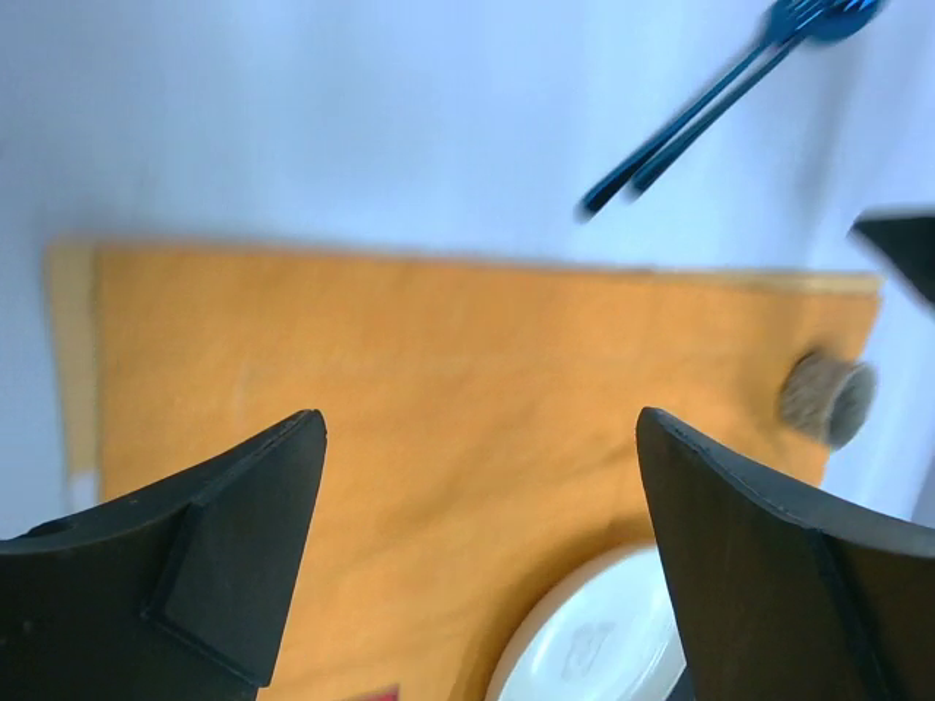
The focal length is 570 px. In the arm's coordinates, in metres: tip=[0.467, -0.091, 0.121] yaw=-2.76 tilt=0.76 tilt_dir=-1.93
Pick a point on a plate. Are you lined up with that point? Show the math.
Plate: at (599, 641)
Where the gripper would land if lowered straight down: (343, 327)
Gap right in the picture ≈ 0.167 m
Gap up in the picture ≈ -0.265 m
Picture right, in the arm's axes = (cos(yaw), sin(yaw)) = (cos(-2.76), sin(-2.76)) = (-0.928, -0.372)
Picture up, in the arm's axes = (-sin(yaw), cos(yaw)) = (0.372, -0.928)
Move = gap right × picture right + gap up × picture up = 0.167 × (-0.928, -0.372) + (-0.265) × (0.372, -0.928) = (-0.254, 0.184) m
Target = tip + move = (0.467, -0.091) + (-0.254, 0.184) = (0.213, 0.093) m
Length of the move = √((-0.254)² + 0.184²) = 0.314 m
Lined up (within 0.02 m)? 0.314 ≥ 0.02, so no
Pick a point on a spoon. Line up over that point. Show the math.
Spoon: at (836, 25)
Where the gripper would land if lowered straight down: (343, 327)
Gap right in the picture ≈ 0.325 m
Gap up in the picture ≈ 0.138 m
Picture right, in the arm's axes = (cos(yaw), sin(yaw)) = (cos(-2.76), sin(-2.76)) = (-0.928, -0.372)
Picture up, in the arm's axes = (-sin(yaw), cos(yaw)) = (0.372, -0.928)
Move = gap right × picture right + gap up × picture up = 0.325 × (-0.928, -0.372) + 0.138 × (0.372, -0.928) = (-0.250, -0.249) m
Target = tip + move = (0.467, -0.091) + (-0.250, -0.249) = (0.217, -0.340) m
Length of the move = √((-0.250)² + (-0.249)²) = 0.353 m
Lined up before the move (within 0.02 m)? 0.353 ≥ 0.02, so no
